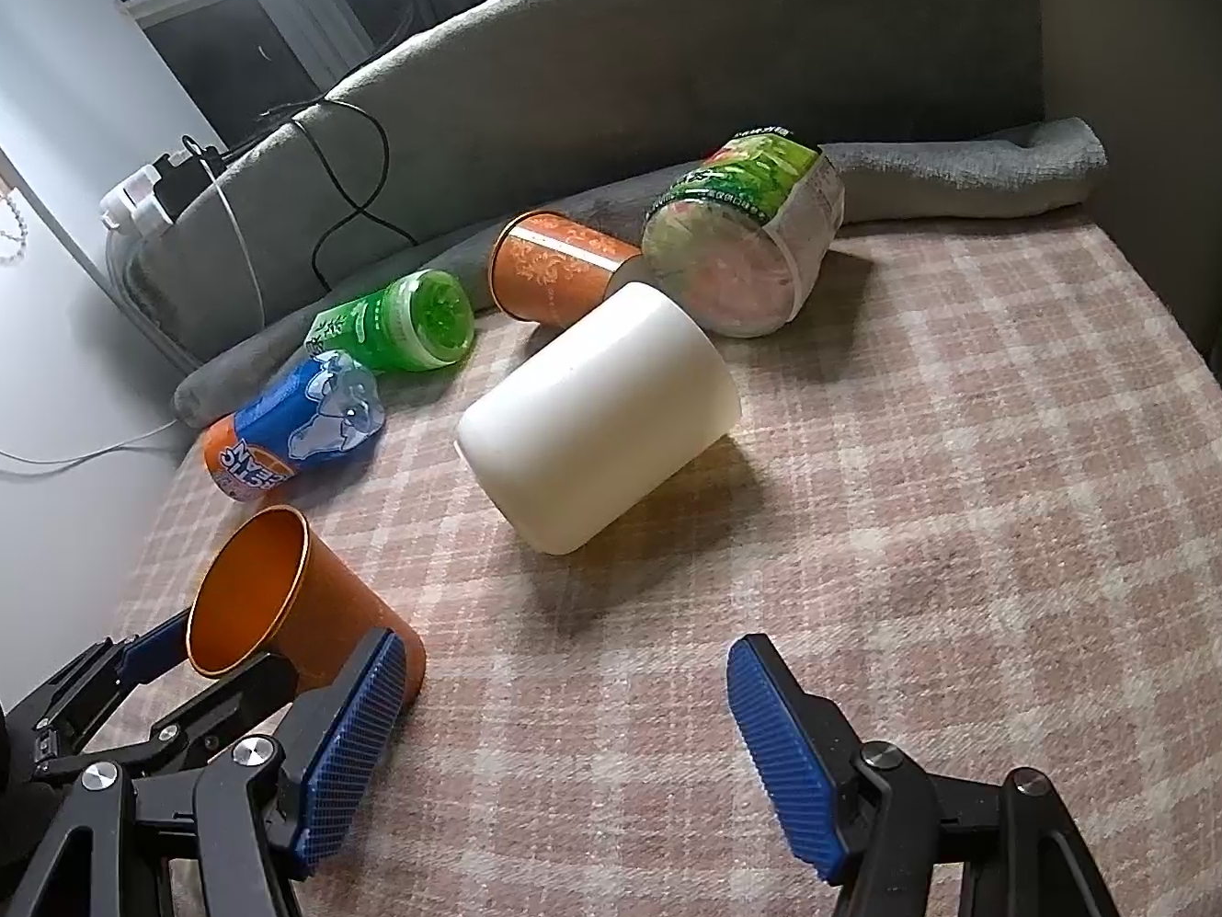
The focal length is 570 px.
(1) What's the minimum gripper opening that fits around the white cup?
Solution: 0.066 m
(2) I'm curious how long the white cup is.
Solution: 0.094 m
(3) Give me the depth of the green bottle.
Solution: 0.326 m
